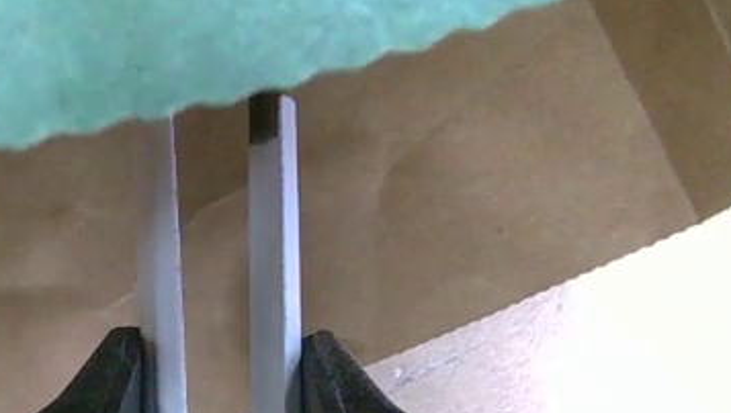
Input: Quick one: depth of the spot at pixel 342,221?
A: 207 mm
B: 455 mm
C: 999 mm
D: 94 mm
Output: A
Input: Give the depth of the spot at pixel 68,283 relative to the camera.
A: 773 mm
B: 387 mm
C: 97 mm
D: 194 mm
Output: D
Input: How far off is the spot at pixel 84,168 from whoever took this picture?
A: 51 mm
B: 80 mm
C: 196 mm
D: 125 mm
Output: C
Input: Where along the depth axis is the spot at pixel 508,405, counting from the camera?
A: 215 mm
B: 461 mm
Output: A
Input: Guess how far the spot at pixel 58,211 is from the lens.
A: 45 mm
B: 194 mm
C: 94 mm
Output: B
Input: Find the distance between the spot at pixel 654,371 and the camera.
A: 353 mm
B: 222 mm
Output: B
